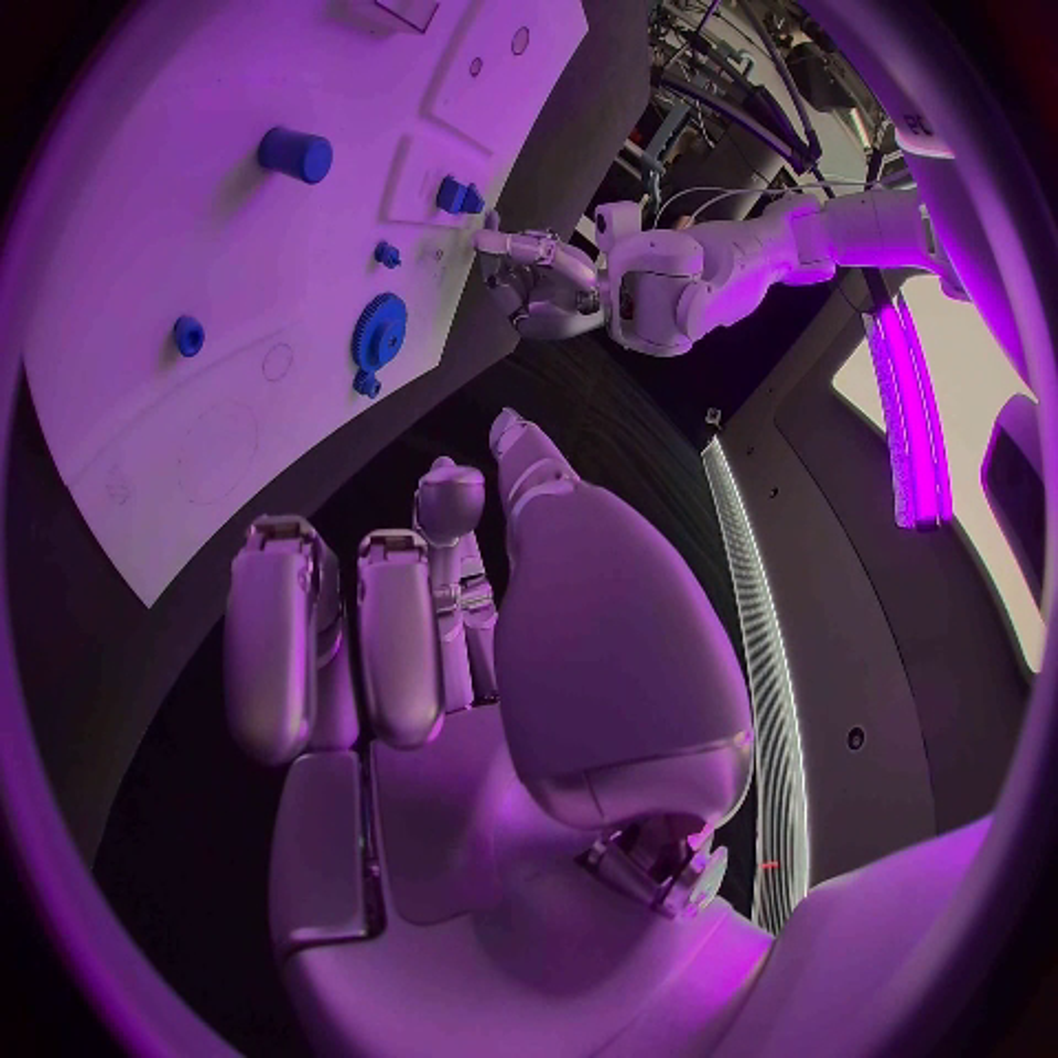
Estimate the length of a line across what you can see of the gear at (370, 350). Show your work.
Real size ≈ 7.7 cm
Edges: (352, 387), (397, 298)
Size in pixels = sqrt((397 - 352)^2 + (387 - 298)^2) = 100 px
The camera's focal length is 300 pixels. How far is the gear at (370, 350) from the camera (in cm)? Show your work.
Distance from the camera = focal length * real size / size in pixels = 300 * 7.7 / 100 = 23.1 cm
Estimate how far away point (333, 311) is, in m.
0.167
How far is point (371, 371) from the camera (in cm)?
23.5
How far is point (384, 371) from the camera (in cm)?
28.0
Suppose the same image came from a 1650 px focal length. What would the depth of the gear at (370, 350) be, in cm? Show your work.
Distance from the camera = focal length * real size / size in pixels = 1650 * 7.7 / 100 = 127.0 cm
